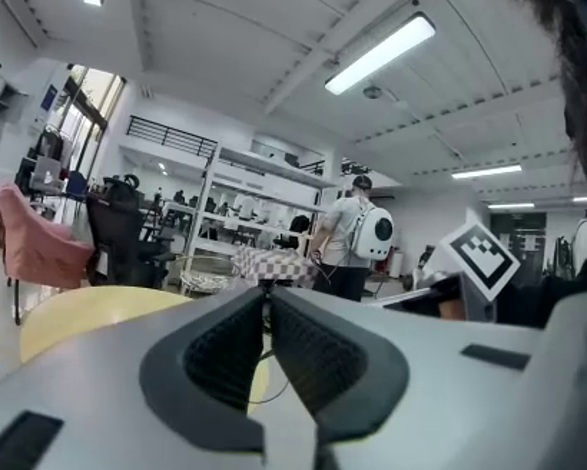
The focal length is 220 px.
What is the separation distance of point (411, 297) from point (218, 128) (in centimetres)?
831.9

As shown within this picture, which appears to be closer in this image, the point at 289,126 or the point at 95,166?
the point at 289,126

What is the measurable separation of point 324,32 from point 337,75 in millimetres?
451

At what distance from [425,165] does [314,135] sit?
2.645 m

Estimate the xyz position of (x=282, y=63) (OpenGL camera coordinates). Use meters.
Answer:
(-0.066, 1.960, -1.997)

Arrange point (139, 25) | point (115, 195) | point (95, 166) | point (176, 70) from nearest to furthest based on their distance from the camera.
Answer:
point (115, 195), point (139, 25), point (176, 70), point (95, 166)

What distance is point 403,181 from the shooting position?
4.807 meters

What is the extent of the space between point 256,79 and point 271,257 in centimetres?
228.6

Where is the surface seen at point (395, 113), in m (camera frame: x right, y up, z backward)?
(1.528, 1.642, -2.675)

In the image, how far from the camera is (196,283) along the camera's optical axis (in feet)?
5.405

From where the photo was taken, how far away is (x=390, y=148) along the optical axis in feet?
12.391

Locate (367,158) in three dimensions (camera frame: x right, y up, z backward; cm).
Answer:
(151.8, 147.9, -410.6)

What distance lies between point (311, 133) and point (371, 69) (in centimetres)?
198.6

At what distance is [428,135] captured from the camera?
109.39 inches

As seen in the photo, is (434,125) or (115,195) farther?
(434,125)

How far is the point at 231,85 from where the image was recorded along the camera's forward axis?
2518mm

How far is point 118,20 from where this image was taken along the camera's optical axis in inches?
43.70

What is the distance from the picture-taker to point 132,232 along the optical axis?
3.704 ft

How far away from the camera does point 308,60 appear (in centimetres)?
182.7

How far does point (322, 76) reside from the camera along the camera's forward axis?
2145mm

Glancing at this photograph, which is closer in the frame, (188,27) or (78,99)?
(188,27)

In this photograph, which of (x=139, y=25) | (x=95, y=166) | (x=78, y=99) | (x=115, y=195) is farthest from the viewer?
(x=95, y=166)

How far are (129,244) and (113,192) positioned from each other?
34.6 centimetres
